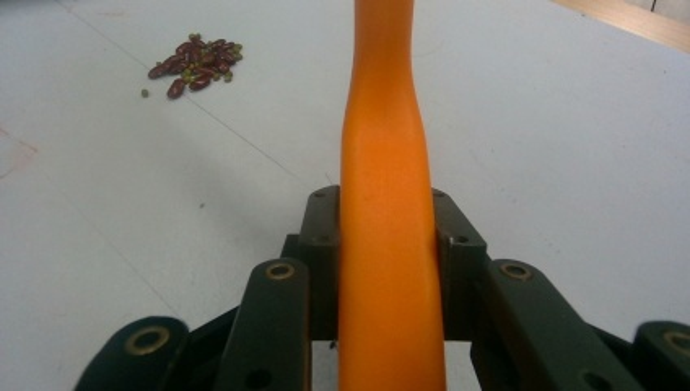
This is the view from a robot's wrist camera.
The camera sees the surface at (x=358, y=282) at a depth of 78 millimeters.
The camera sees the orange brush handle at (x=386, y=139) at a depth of 97 millimeters.
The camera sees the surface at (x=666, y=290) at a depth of 180 millimeters.
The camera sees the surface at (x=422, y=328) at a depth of 73 millimeters.
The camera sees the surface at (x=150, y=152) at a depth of 210 millimeters.
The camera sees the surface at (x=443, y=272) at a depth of 78 millimeters.
